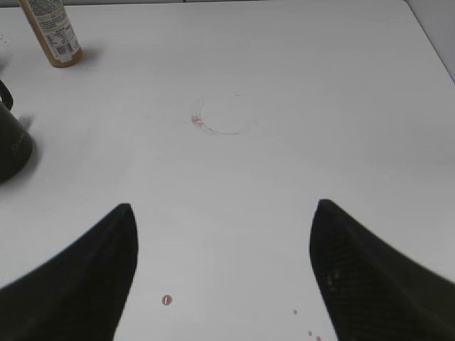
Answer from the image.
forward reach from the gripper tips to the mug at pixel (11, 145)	0.257 m
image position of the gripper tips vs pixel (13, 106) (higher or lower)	Lower
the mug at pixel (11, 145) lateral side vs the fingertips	Left
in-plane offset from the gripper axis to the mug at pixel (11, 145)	0.226 m left, 0.072 m down
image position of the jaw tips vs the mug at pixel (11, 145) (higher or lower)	Lower
